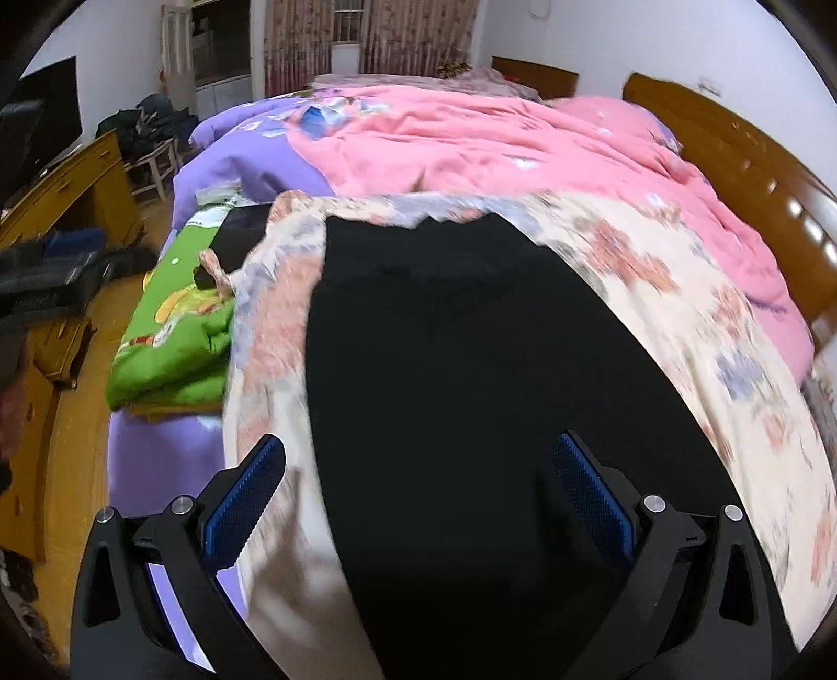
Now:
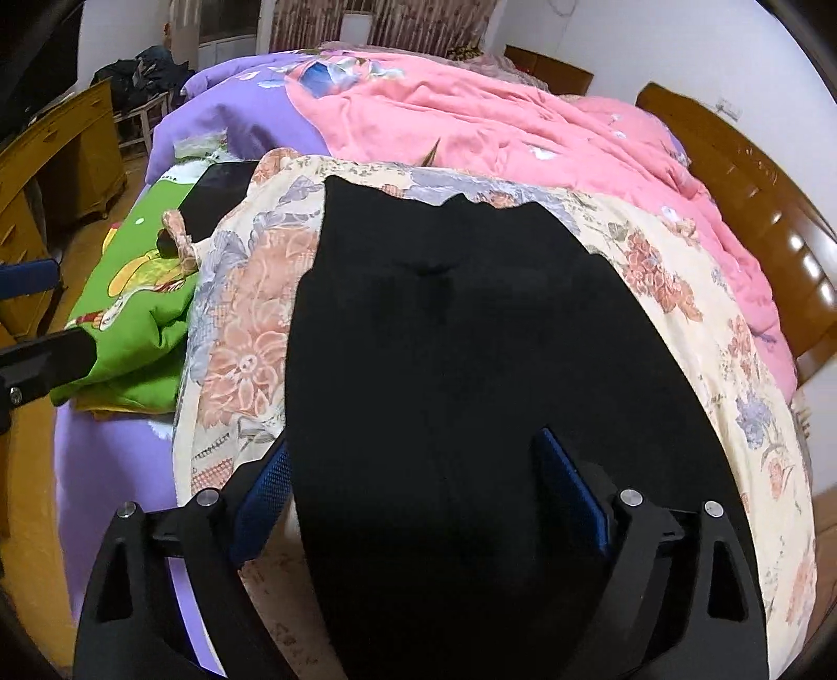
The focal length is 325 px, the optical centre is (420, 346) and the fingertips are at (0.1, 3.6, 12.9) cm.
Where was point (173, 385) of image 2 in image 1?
[220, 382]
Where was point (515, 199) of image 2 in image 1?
[481, 211]
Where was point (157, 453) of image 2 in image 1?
[206, 442]
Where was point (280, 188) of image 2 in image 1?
[292, 226]
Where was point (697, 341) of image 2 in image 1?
[667, 310]
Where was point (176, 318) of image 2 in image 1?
[220, 330]
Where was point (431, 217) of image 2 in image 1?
[409, 238]
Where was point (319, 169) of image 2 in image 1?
[322, 208]
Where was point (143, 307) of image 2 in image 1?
[193, 325]
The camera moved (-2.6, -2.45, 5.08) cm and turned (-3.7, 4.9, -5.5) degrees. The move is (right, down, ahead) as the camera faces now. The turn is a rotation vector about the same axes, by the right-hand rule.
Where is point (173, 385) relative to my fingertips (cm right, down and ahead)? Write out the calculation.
Same point in image 1: (220, 382)
Lens distortion: too large to triangulate
Depth by eye ≈ 15.2 cm
Right of the camera ≈ -14.9 cm
Down from the camera ≈ 2.4 cm
Offset = (right, down, depth) - fingertips = (-14.9, 2.4, 15.2) - (0.1, 3.6, 12.9) = (-15.0, -1.2, 2.3) cm
Between the fingers? no
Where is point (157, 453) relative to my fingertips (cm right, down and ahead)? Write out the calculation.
Same point in image 1: (206, 442)
Lens distortion: too large to triangulate
Depth by eye ≈ 15.1 cm
Right of the camera ≈ -17.2 cm
Down from the camera ≈ 7.0 cm
Offset = (right, down, depth) - fingertips = (-17.2, 7.0, 15.1) - (0.1, 3.6, 12.9) = (-17.3, 3.4, 2.2) cm
Between the fingers? no
